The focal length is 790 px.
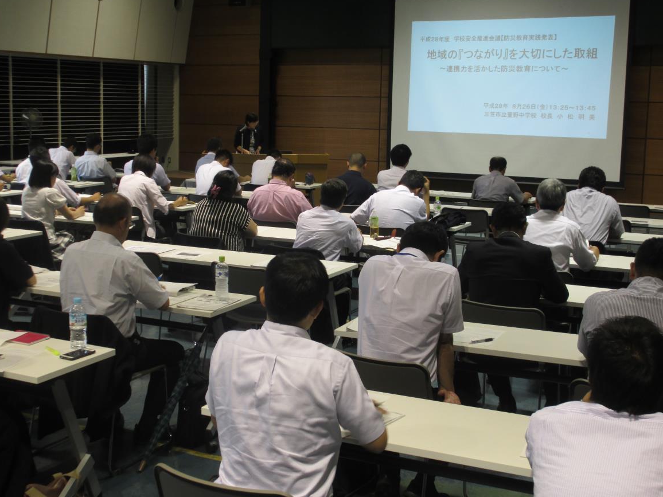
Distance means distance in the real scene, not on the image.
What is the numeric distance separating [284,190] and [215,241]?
1.21 meters

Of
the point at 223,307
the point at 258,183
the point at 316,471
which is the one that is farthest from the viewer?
the point at 258,183

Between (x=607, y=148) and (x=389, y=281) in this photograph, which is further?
(x=607, y=148)

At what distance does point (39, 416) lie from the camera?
3.53 metres

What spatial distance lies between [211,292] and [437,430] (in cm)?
209

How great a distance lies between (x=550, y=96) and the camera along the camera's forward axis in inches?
427

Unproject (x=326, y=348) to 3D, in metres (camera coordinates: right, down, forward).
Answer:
(-0.01, 0.28, 2.25)

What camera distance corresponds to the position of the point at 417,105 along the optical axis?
38.3 ft

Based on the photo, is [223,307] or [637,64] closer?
[223,307]

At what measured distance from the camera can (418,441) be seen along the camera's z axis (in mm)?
2452

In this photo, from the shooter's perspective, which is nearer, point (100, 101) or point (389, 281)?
point (389, 281)

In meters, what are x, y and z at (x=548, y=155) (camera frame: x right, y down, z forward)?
(3.02, -1.30, 11.02)

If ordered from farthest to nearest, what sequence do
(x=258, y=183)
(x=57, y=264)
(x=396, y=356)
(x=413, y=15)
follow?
(x=413, y=15) > (x=258, y=183) > (x=57, y=264) > (x=396, y=356)

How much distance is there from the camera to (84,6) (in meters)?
11.4

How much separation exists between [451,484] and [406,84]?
345 inches

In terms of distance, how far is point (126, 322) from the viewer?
375 cm

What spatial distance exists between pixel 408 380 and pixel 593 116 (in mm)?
8552

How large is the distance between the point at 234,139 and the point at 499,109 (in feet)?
13.5

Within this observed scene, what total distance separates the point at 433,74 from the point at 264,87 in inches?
115

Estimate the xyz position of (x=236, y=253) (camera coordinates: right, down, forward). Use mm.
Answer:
(-668, 36, 5476)

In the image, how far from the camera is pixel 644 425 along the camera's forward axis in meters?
1.82

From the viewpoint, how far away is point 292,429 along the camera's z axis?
2.13m

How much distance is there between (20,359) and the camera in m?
3.11
